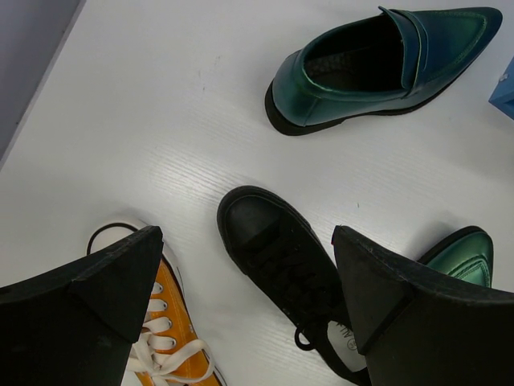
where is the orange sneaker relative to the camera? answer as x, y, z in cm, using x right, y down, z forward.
(-7.9, 13.9, 27.4)

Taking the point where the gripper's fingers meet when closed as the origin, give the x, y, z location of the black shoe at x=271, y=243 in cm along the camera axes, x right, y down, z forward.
(1.8, 2.9, 16.5)

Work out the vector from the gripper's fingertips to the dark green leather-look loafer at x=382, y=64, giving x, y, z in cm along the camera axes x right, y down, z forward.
(14.0, -16.0, 18.9)

